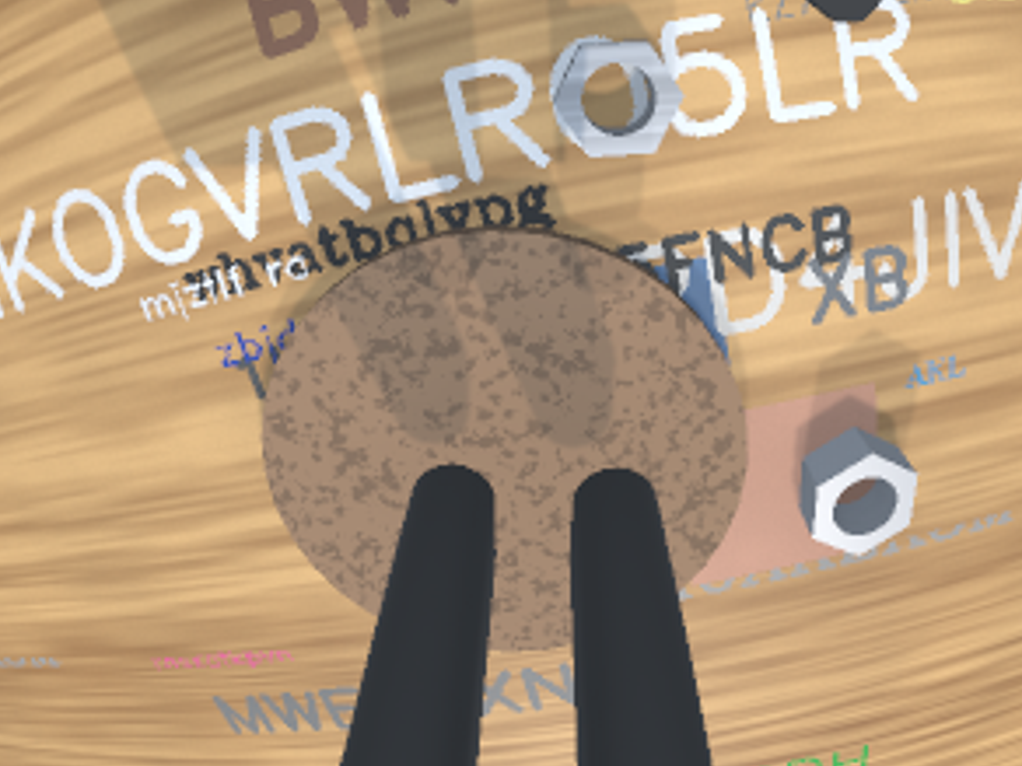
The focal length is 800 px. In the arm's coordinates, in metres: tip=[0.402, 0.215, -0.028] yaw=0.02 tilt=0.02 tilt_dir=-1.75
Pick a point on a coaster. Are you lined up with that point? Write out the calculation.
Coaster: pixel (502, 396)
Spot straight below the gripper: (535, 456)
Gap right in the image ≈ -0.006 m
Gap up in the image ≈ 0.011 m
Image right, in the arm's axes = (cos(yaw), sin(yaw)) = (cos(0.02), sin(0.02)) = (1.000, 0.020)
Image up, in the arm's axes = (-sin(yaw), cos(yaw)) = (-0.020, 1.000)
Move = gap right * image right + gap up * image up = -0.006 * (1.000, 0.020) + 0.011 * (-0.020, 1.000) = (-0.006, 0.011) m
New position = tip + move = (0.402, 0.215) + (-0.006, 0.011) = (0.396, 0.226) m
Distance to move = sqrt((-0.006)^2 + 0.011^2) = 0.013 m
Lined up (within 0.02 m)? 0.013 < 0.02, so yes
